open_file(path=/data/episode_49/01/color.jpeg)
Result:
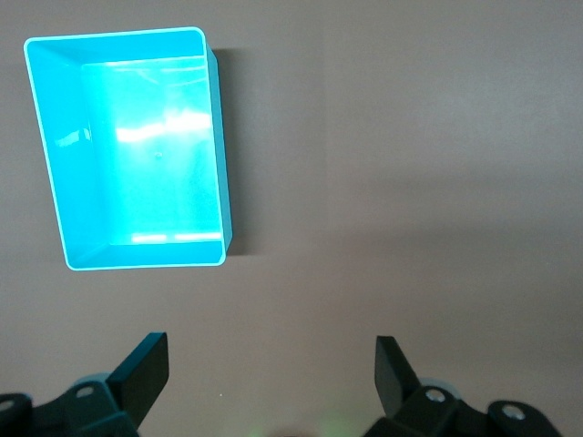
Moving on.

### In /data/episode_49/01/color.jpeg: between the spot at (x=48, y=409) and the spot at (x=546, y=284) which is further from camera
the spot at (x=546, y=284)

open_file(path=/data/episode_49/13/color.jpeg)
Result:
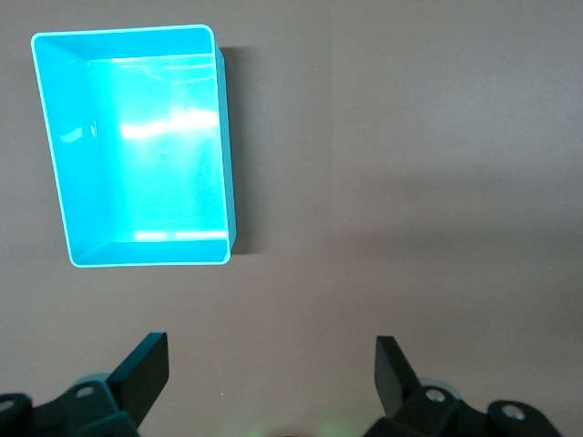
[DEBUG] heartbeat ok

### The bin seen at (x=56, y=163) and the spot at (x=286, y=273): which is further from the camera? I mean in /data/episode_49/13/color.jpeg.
the spot at (x=286, y=273)

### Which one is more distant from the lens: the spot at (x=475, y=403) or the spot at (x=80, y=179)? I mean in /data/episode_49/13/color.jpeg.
the spot at (x=475, y=403)

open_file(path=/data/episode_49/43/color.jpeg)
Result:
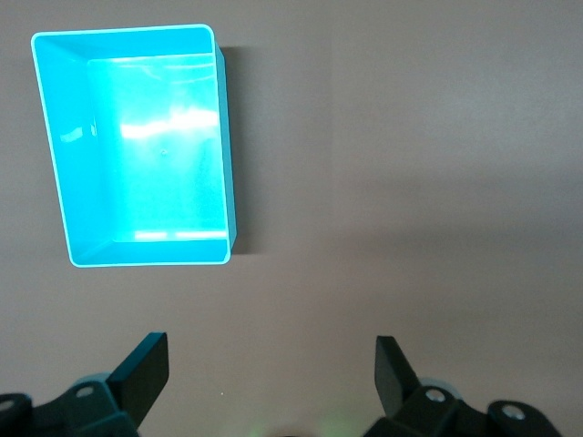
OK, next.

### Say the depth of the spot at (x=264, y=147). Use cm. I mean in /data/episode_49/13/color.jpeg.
~57.4 cm

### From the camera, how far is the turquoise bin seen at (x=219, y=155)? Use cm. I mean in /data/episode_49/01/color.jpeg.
~51.9 cm

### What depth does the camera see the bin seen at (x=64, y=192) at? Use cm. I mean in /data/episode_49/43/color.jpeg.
~50.5 cm

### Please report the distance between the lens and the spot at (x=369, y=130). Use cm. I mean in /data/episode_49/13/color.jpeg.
~56.4 cm

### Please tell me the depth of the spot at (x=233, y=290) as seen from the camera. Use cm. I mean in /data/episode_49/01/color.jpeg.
~63.0 cm

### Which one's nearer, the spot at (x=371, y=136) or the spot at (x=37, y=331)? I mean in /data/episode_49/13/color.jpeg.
the spot at (x=371, y=136)

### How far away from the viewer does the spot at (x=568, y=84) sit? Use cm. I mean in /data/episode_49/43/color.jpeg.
~54.2 cm

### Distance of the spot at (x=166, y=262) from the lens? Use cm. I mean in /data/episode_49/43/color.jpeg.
~51.9 cm

